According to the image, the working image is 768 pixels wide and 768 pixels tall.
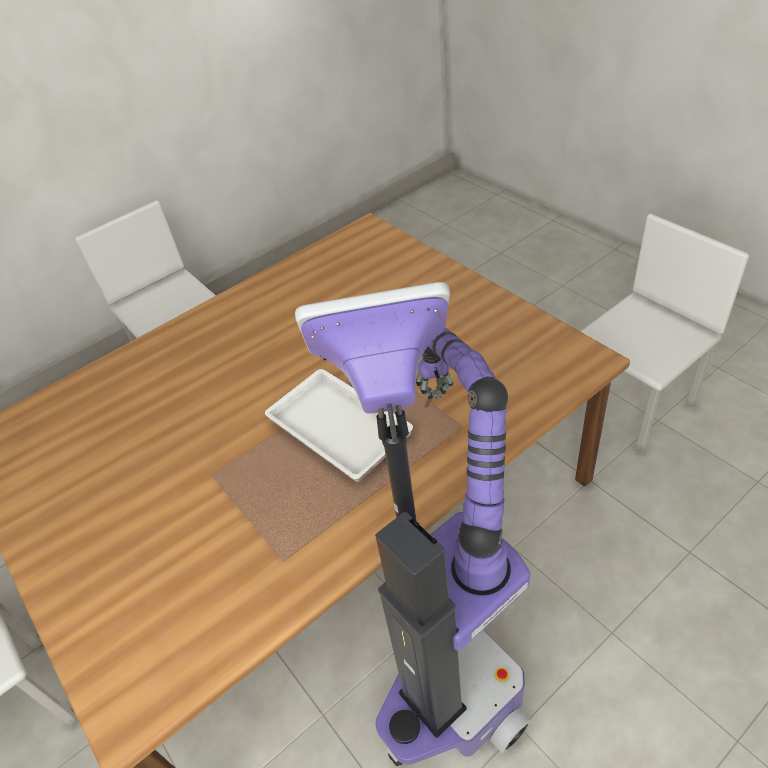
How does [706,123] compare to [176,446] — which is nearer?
[176,446]

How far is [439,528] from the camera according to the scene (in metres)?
1.985

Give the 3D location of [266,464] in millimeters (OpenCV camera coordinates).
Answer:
(-404, 276, 2318)

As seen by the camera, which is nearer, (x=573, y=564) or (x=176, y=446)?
(x=176, y=446)

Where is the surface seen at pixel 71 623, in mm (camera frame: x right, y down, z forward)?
(-919, 705, 1985)

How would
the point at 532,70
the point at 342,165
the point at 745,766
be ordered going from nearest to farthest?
the point at 745,766 < the point at 532,70 < the point at 342,165

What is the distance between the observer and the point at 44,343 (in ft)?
12.524

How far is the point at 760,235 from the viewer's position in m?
3.517

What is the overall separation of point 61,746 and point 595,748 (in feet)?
6.269

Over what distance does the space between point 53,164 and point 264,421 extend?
195.0 centimetres

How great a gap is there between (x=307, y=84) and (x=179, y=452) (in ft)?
8.656

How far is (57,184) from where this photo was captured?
11.251ft

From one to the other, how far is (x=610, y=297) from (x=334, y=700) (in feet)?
8.651

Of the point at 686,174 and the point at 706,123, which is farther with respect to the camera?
the point at 686,174

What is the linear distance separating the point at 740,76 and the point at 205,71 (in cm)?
268.4

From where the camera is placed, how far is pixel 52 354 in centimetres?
388.2

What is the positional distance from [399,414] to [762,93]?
2.788 metres

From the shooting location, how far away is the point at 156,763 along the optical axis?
1.862 m

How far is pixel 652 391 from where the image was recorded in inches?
111.80

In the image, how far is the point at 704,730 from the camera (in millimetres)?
2285

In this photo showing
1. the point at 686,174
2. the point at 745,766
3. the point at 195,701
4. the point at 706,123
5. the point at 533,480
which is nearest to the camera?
the point at 195,701

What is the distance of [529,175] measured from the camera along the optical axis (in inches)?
180.54

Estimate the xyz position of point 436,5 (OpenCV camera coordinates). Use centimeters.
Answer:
(33.9, -244.7, 436.3)
